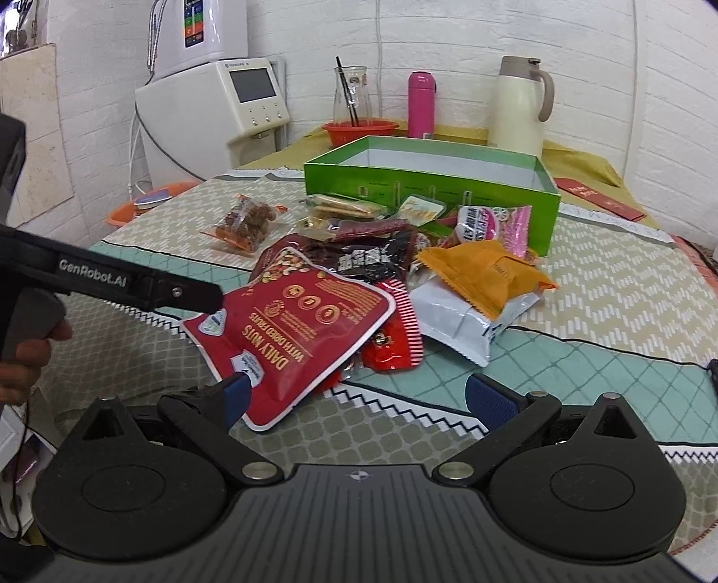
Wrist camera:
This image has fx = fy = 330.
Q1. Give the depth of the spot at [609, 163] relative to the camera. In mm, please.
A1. 628mm

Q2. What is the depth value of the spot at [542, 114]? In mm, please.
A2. 541mm

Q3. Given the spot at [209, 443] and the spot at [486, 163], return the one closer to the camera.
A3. the spot at [209, 443]

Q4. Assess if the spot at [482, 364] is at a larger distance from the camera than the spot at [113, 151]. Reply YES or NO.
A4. NO

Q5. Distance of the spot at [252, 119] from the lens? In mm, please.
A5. 748mm

